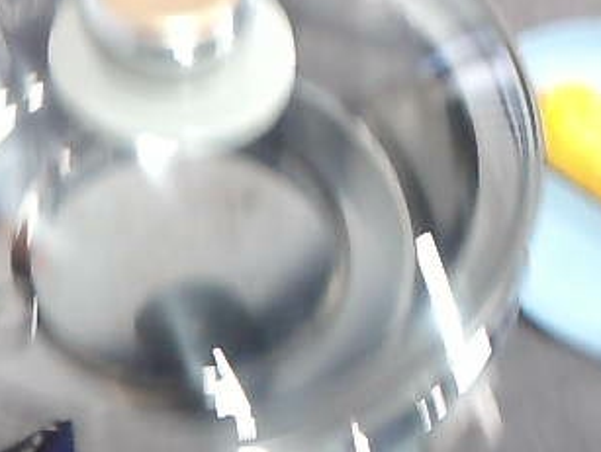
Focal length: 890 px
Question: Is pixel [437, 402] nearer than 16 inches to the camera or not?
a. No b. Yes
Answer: b.

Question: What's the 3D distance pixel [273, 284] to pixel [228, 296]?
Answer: 0.8 inches.

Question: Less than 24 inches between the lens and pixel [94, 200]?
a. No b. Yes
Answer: b.

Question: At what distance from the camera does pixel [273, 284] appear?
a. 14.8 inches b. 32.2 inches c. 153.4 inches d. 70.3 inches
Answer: a.

